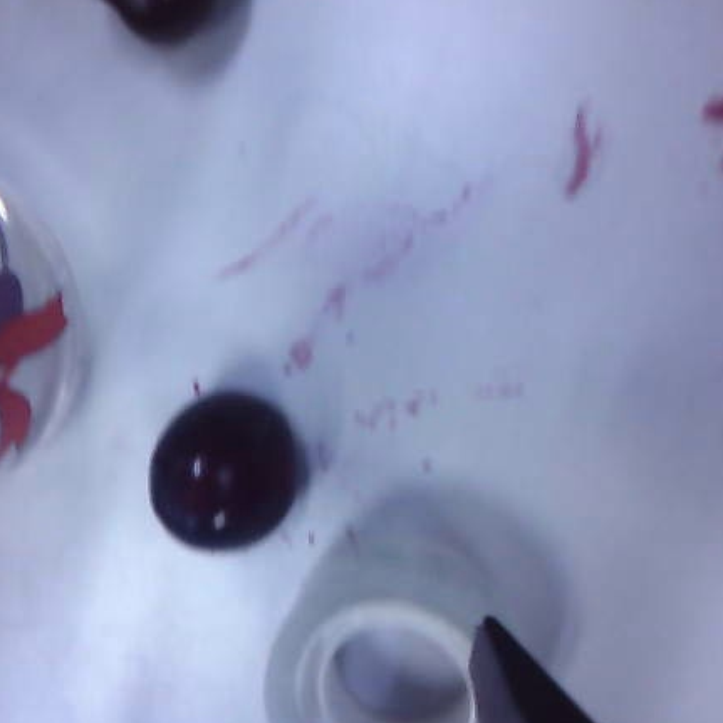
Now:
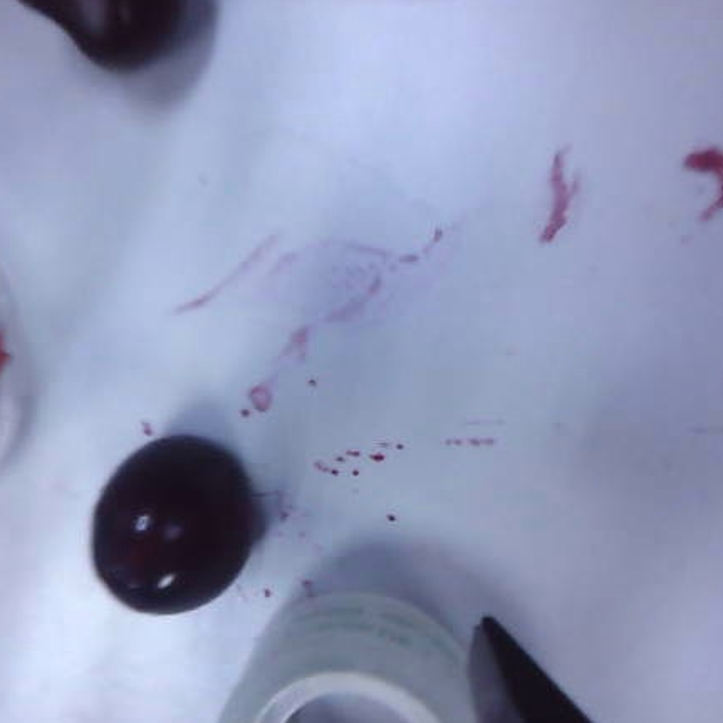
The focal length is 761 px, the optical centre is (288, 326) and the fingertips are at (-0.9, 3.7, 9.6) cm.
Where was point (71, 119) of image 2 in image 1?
[117, 94]
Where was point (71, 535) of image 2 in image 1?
[131, 486]
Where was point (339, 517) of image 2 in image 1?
[378, 466]
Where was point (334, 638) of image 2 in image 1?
[376, 571]
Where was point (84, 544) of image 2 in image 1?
[146, 491]
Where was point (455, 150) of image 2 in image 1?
[480, 111]
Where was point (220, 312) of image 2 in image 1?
[261, 274]
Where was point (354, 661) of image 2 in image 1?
[396, 591]
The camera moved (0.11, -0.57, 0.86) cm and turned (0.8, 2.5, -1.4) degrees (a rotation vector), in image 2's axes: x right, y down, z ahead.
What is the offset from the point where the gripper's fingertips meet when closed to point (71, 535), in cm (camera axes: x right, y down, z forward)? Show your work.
Match in image 1: (131, 486)
Lens distortion: small
Corrected for the turn = (131, 486) rotated by (-0.8, -2.5, 1.4) degrees = (91, 494)
Parallax in y = 494 - 535 = -41 px
Pixels from centre = 494 - 326 = 168 px
Depth = (focal length · move down - pixels from centre · move ahead) / parallax = (761 · (-0.57) - 168 · 0.86) / (-41) = (-433.77 - 144.48) / (-41) = -578.25 / (-41) = 14.1 cm
Right of the camera = (x - centre x) · depth / focal length = (71 - 288) · 14.1 / 761 = -4.0 cm
Down from the camera = (y - centre y) · depth / focal length = (535 - 326) · 14.1 / 761 = 3.9 cm
From the fingertips = (right, down, depth) - fingertips = (-4.0, 3.9, 14.1) - (-0.9, 3.7, 9.6) = (-3.1, 0.2, 4.5) cm
Between the fingers? no
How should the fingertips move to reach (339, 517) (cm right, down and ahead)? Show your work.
Match in image 1: (378, 466)
Lens distortion: small
Corrected for the turn = (378, 466) rotated by (-0.8, -2.5, 1.4) degrees = (341, 478)
Parallax in y = 478 - 517 = -39 px
Pixels from centre = 478 - 326 = 152 px
Depth = (focal length · move down - pixels from centre · move ahead) / parallax = (761 · (-0.57) - 152 · 0.86) / (-39) = (-433.77 - 130.72) / (-39) = -564.49 / (-39) = 14.5 cm
Right of the camera = (x - centre x) · depth / focal length = (339 - 288) · 14.5 / 761 = 1.0 cm
Down from the camera = (y - centre y) · depth / focal length = (517 - 326) · 14.5 / 761 = 3.6 cm
From the fingertips = (right, down, depth) - fingertips = (1.0, 3.6, 14.5) - (-0.9, 3.7, 9.6) = (1.9, -0.1, 4.9) cm
Between the fingers? no
